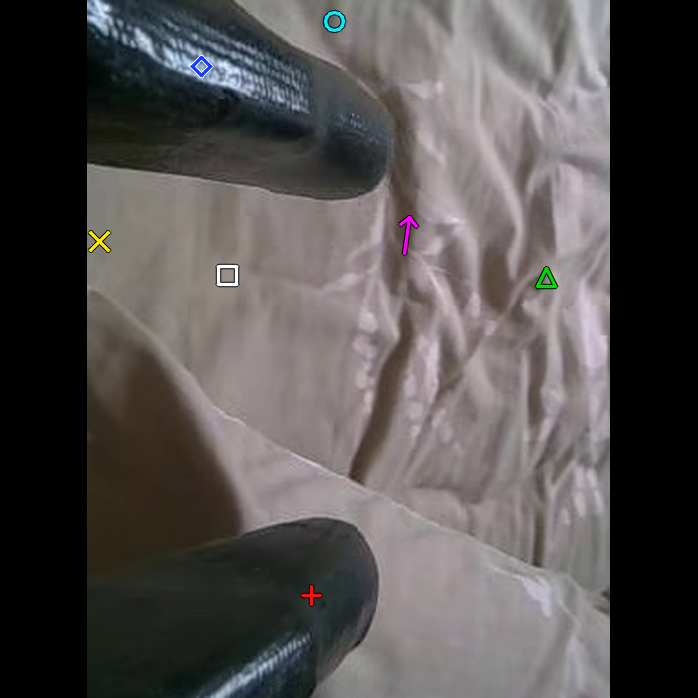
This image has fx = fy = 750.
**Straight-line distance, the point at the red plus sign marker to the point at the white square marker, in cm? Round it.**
approximately 29 centimetres

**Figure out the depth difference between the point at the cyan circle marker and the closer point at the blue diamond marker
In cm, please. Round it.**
approximately 30 centimetres

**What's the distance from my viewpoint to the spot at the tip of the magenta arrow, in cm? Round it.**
approximately 42 centimetres

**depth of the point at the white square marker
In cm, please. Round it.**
approximately 36 centimetres

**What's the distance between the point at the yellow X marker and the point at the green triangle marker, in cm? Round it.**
approximately 30 centimetres

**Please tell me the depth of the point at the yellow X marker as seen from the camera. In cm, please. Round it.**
approximately 32 centimetres

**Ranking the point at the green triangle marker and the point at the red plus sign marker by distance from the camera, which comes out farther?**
the point at the green triangle marker

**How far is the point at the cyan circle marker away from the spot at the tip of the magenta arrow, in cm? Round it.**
approximately 11 centimetres

